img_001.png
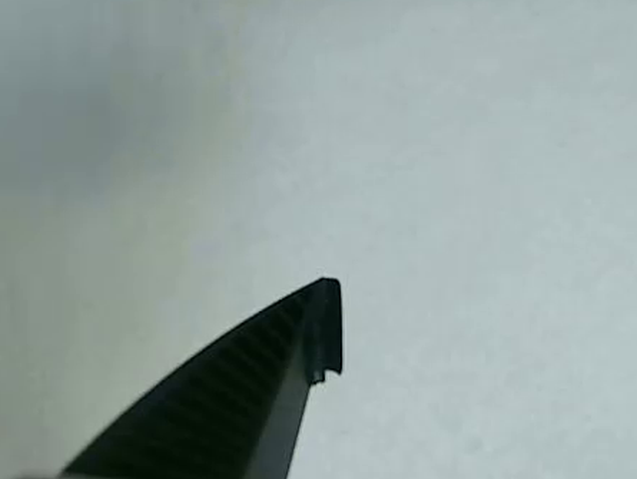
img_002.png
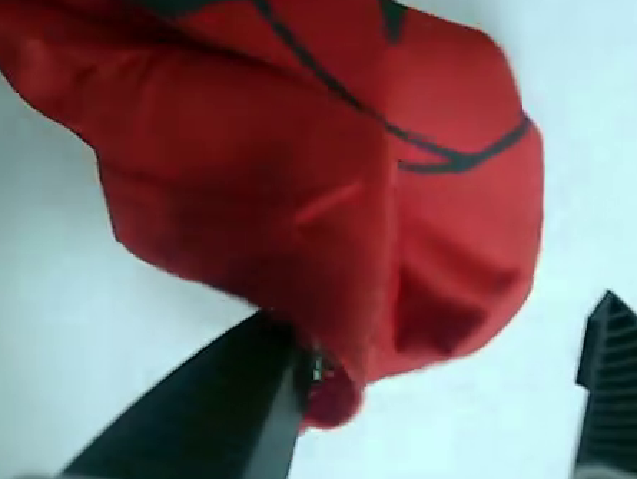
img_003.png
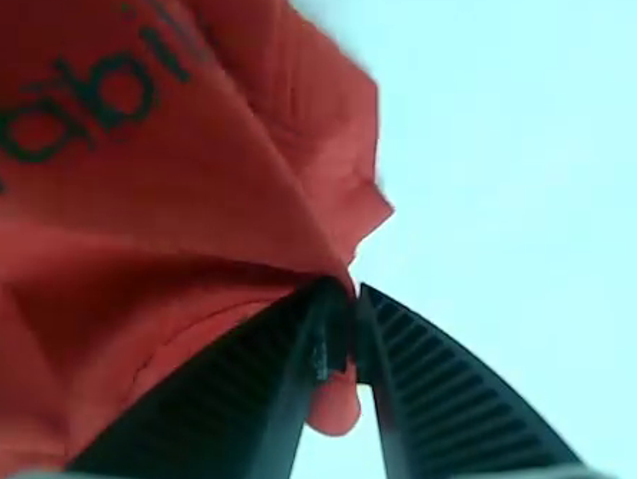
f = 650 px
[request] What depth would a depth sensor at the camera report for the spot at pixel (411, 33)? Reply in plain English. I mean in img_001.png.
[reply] Measured from the camera, the spot at pixel (411, 33) is 22.2cm away.
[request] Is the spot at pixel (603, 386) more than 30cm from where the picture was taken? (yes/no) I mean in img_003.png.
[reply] No.
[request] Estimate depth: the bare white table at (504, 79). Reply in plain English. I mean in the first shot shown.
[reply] The distance between the lens and the bare white table at (504, 79) is 22.7cm.
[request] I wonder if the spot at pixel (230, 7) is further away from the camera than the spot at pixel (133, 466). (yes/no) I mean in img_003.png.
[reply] Yes.
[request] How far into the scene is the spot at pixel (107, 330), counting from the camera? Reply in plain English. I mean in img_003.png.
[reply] The camera is separated from the spot at pixel (107, 330) by 15.8cm.
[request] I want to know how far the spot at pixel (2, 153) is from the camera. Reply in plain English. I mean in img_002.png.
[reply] The estimated depth of the spot at pixel (2, 153) from the camera is 19.7cm.
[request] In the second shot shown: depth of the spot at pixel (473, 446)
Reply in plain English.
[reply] In camera coordinates, the spot at pixel (473, 446) has a depth of 24.0cm.
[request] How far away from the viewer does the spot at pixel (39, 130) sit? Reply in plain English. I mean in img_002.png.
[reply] In camera coordinates, the spot at pixel (39, 130) has a depth of 19.3cm.
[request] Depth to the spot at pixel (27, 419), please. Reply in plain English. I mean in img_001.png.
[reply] The distance between the camera and the spot at pixel (27, 419) comes out to 24.1cm.
